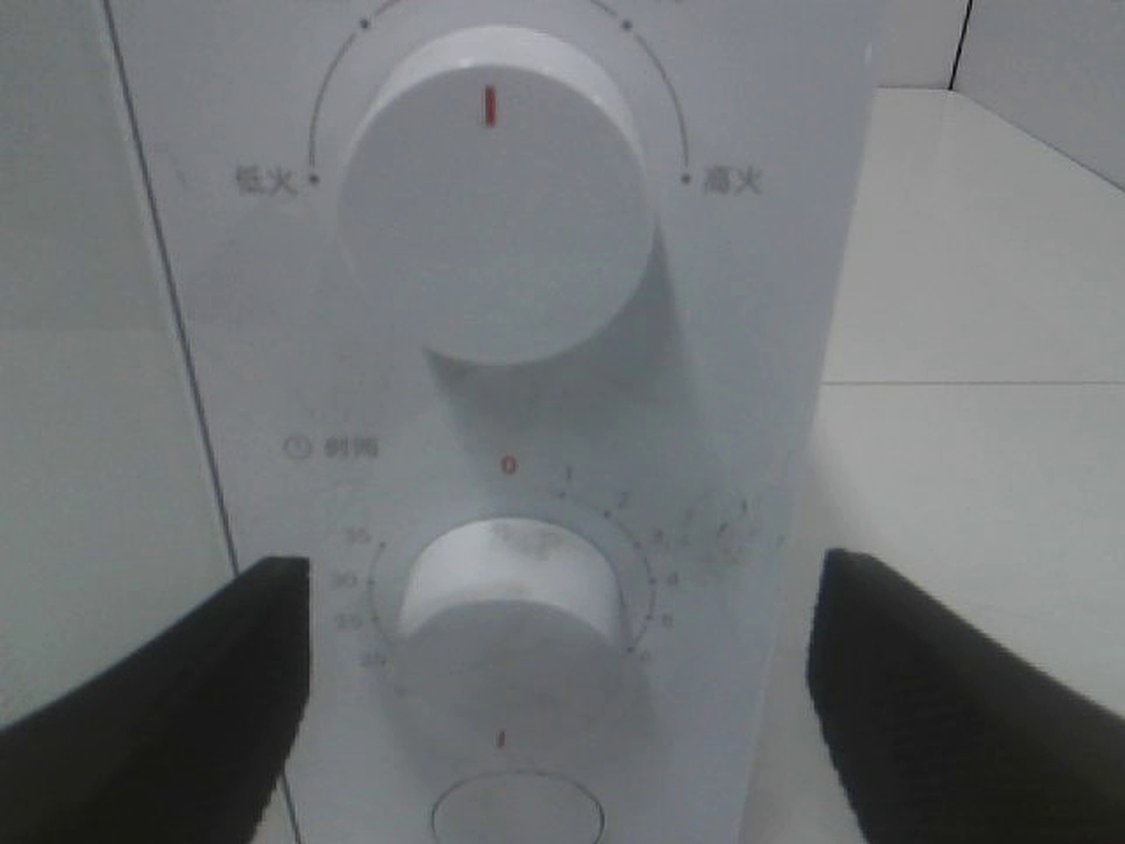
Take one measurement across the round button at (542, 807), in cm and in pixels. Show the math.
Real size ≈ 3.3 cm
Edges: (435, 807), (600, 807)
Size in the image = 600 - 435 = 165 px
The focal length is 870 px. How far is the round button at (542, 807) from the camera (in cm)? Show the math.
Depth = focal length · real size / size in the image = 870 · 3.3 / 165 = 17.4 cm
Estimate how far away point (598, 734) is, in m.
0.167
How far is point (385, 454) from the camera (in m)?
0.135
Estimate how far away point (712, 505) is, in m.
0.141
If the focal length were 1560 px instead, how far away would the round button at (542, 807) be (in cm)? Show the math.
Depth = focal length · real size / size in the image = 1560 · 3.3 / 165 = 31.2 cm
